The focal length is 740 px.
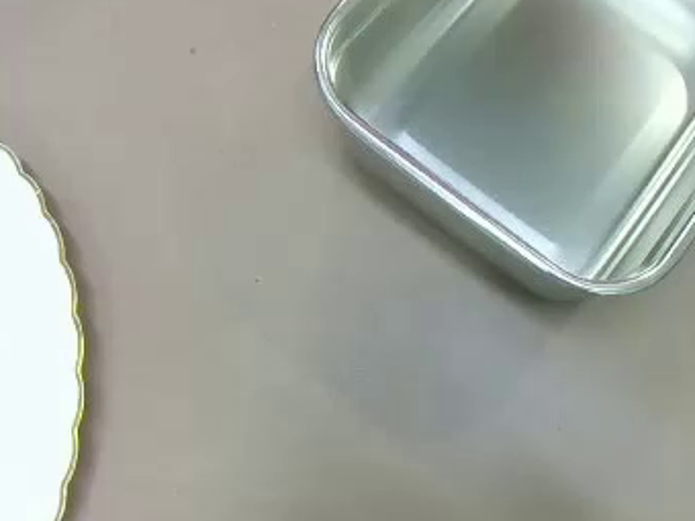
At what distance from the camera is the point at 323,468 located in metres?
0.235

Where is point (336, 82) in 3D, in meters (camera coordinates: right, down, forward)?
(-0.004, -0.055, 0.226)

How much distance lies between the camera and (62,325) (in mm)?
232

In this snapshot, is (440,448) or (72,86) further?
(72,86)

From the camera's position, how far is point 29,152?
0.266 meters

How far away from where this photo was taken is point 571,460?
0.766 ft

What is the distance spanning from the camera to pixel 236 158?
10.31 inches

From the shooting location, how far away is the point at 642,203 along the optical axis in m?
0.254

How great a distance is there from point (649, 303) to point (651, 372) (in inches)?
0.99

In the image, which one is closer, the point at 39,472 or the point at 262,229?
the point at 39,472

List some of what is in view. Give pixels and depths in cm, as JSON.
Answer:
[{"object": "steel pan", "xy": [577, 70], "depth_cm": 27.0}]

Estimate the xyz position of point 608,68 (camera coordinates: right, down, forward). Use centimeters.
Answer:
(9.9, -7.7, 27.0)

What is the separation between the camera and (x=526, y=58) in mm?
271

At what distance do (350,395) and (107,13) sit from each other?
18.0cm

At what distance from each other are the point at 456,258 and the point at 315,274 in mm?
48

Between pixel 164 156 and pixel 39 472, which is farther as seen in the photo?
pixel 164 156

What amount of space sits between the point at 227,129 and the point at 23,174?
0.076 m

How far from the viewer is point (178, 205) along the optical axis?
0.847 feet
